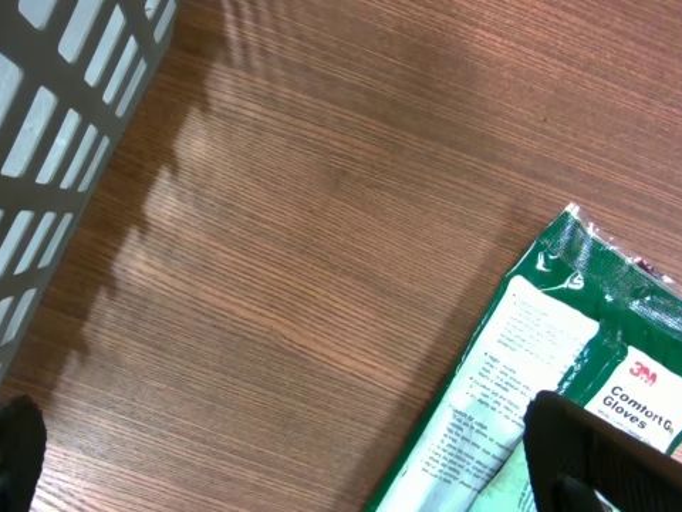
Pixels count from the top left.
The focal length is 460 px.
required lateral move for the packet at [594, 333] ... right
